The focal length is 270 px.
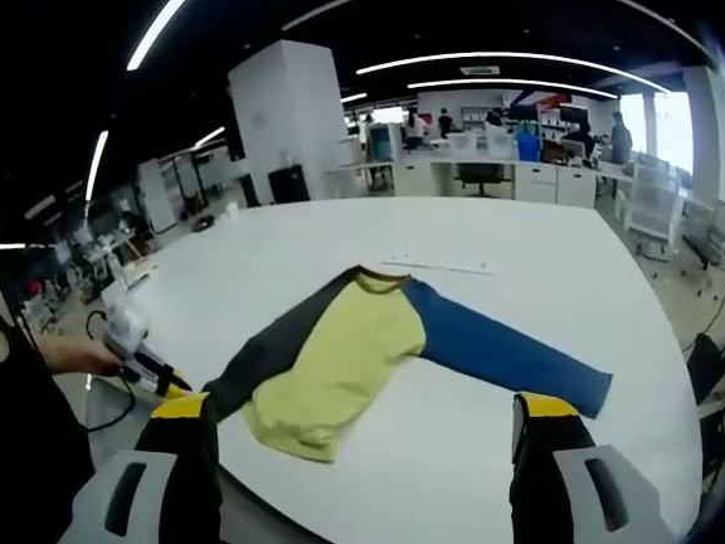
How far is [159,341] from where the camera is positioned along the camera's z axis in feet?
1.790

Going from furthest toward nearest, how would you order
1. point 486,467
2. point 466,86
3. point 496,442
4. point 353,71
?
1. point 466,86
2. point 353,71
3. point 496,442
4. point 486,467

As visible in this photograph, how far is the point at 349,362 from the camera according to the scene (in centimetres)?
39.7

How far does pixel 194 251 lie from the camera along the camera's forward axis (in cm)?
118.4

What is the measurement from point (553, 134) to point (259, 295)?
609.0 centimetres

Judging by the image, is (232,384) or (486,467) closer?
(486,467)

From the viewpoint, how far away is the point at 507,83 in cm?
458.0

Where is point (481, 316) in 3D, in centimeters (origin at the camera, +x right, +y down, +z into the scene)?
(21.4, 7.9, 44.2)

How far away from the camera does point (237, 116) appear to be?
9.474 feet

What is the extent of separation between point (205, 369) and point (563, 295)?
0.742 meters

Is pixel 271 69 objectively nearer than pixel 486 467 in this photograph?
No

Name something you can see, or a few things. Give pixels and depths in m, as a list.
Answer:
- white table (496,457): 0.225 m

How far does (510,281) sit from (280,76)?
3.228 metres

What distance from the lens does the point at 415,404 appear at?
322mm

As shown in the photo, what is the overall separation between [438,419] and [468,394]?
0.186 ft

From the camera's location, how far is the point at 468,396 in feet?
1.031

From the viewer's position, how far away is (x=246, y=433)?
313 millimetres

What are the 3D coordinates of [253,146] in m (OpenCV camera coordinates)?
(-1.425, -1.654, 3.026)
